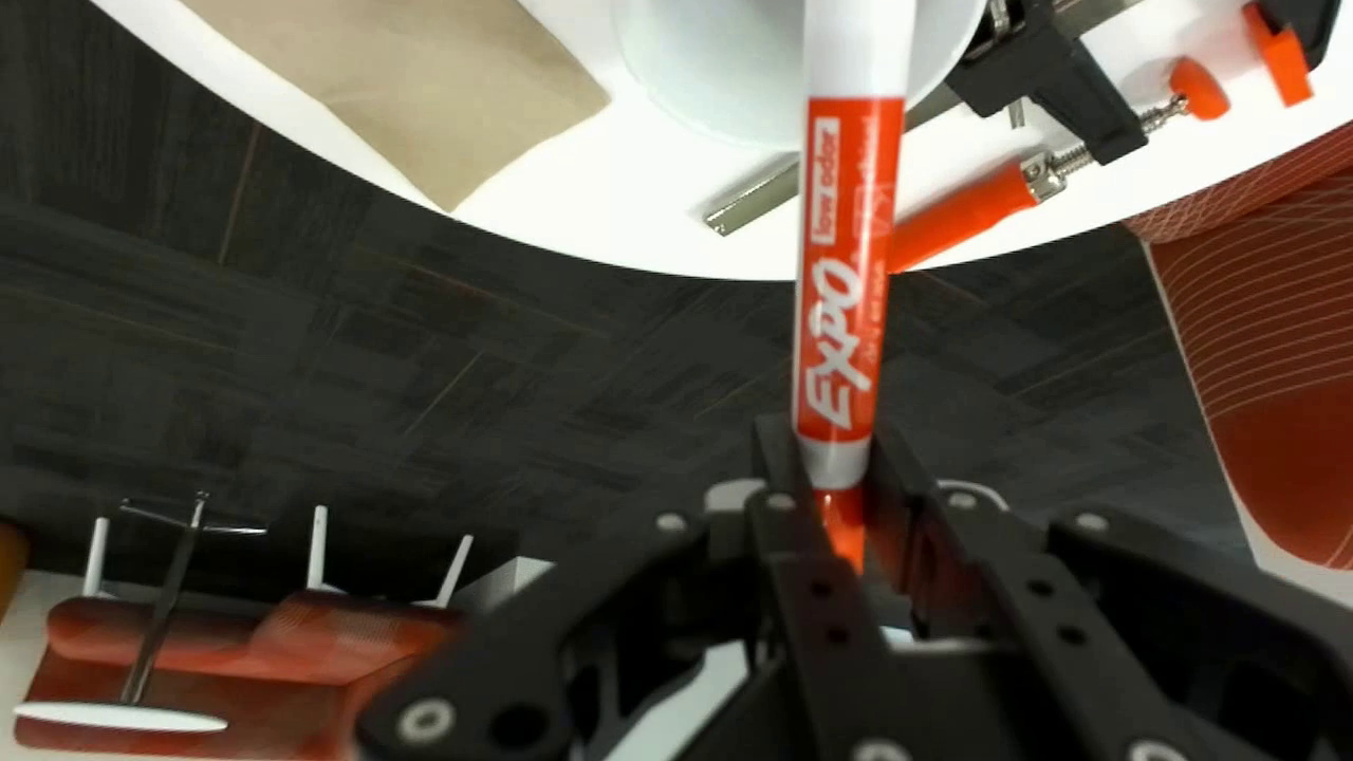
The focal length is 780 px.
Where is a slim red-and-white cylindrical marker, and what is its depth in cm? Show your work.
Pixel: (833, 397)
Opposite edges: (798, 280), (887, 284)
Size in pixels = √((887 − 798)² + (284 − 280)²) = 89 px
True size ≈ 1.6 cm
Distance = focal length × true size ÷ size in pixels = 780 × 1.6 ÷ 89 = 14.0 cm
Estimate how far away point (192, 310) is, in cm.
186.8
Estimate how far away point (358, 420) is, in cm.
238.8
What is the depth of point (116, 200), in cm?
150.8
